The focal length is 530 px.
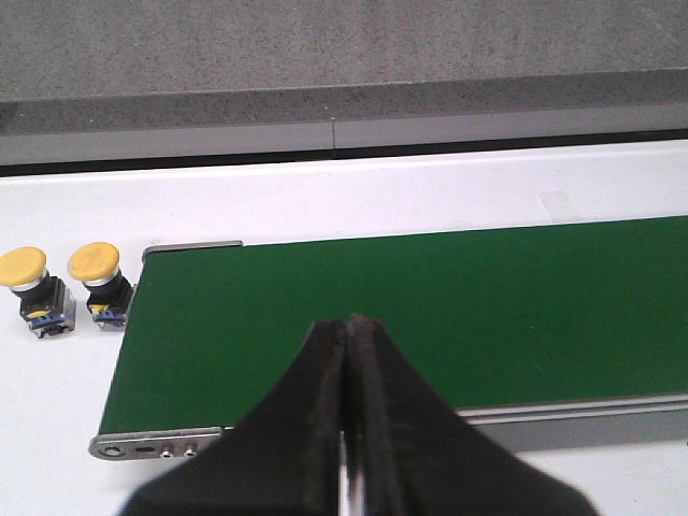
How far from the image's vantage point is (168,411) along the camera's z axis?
32.7 centimetres

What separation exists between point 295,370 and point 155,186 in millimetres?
532

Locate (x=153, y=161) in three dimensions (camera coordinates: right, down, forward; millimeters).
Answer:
(-218, -82, 603)

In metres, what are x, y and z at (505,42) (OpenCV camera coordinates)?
(0.178, -0.212, 0.586)

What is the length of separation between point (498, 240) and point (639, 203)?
8.52 inches

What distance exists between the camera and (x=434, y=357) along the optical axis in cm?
34.6

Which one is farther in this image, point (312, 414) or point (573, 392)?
point (573, 392)

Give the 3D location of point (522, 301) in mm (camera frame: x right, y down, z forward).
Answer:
(126, 48, 375)

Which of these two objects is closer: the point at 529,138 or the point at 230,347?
the point at 230,347

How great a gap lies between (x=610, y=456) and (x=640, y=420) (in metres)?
0.04

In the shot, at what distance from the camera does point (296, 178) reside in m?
0.58

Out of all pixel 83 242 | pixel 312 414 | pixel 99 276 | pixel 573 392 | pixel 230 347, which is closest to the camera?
pixel 312 414

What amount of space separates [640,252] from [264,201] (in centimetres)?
34.9

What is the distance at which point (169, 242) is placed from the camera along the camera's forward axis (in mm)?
521

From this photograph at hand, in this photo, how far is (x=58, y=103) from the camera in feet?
1.75

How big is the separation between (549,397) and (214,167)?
42.7 cm

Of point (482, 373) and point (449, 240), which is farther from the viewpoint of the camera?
point (449, 240)

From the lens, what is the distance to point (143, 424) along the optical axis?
32.2 centimetres

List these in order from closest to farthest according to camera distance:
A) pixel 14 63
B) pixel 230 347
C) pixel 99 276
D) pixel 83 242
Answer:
pixel 230 347, pixel 99 276, pixel 83 242, pixel 14 63

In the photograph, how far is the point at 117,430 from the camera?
12.57 inches

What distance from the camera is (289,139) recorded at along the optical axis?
1.928 feet

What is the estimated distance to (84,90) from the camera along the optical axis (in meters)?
0.54

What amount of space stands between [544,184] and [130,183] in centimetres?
44.9
